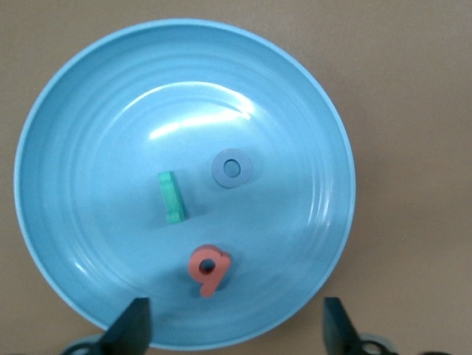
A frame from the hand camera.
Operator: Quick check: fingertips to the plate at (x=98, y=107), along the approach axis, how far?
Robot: 3 centimeters
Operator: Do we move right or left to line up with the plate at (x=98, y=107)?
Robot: left
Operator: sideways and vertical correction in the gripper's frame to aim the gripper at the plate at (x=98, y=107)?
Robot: left 8 centimeters, up 11 centimeters
